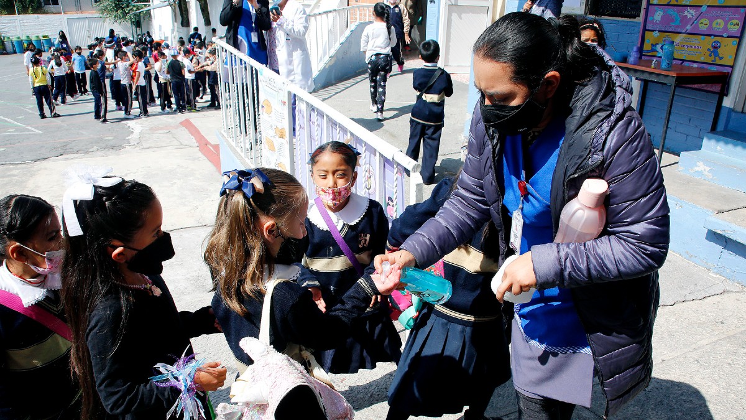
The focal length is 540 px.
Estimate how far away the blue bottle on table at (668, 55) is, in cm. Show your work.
Opposite edges: (668, 39), (666, 70)
Actual size ≈ 31.4 cm
Apparent size = √((668 − 666)² + (70 − 39)²) = 31 px
Depth = focal length × actual size / apparent size = 540 × 31.4 / 31 = 547.0 cm
